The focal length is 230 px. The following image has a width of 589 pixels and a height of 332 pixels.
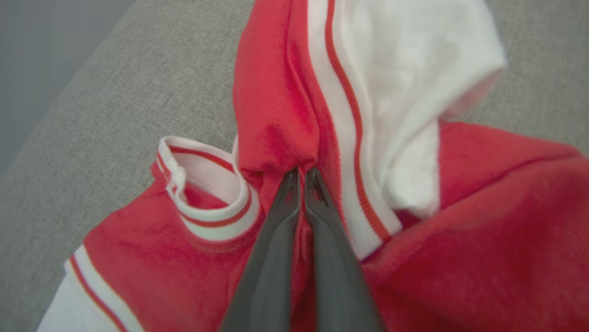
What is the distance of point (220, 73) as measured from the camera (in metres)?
0.125

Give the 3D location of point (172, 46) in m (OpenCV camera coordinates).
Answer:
(-0.073, -0.068, 0.132)

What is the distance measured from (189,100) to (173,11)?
0.066 metres

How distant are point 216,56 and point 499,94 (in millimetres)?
152

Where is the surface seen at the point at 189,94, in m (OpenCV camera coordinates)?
(-0.059, -0.037, 0.126)

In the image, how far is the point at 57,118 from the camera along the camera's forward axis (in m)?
0.137

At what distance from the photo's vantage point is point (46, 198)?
0.407ft

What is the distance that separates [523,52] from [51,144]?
28.3 cm

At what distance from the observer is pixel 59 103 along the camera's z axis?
0.453 ft

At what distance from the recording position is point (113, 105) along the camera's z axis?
5.18 inches

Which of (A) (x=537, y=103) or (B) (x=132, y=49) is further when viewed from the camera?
(B) (x=132, y=49)

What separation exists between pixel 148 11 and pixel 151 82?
0.057 meters

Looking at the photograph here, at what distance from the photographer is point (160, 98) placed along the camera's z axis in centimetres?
12.7

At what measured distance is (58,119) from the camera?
0.137 metres

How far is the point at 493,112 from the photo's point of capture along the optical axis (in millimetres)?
107

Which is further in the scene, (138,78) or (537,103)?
(138,78)

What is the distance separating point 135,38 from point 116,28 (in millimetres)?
25

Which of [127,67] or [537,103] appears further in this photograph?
[127,67]

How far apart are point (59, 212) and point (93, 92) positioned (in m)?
0.074

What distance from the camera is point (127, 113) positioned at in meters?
0.129

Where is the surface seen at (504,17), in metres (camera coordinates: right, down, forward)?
(0.122, -0.082, 0.122)
